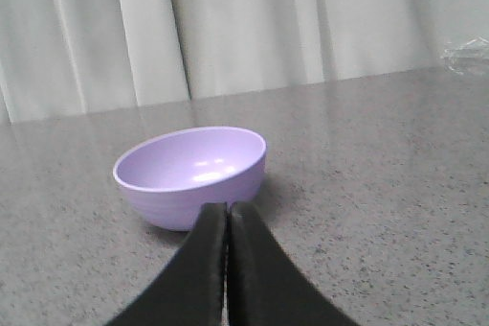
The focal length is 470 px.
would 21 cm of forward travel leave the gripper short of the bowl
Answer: yes
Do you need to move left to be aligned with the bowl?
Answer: yes
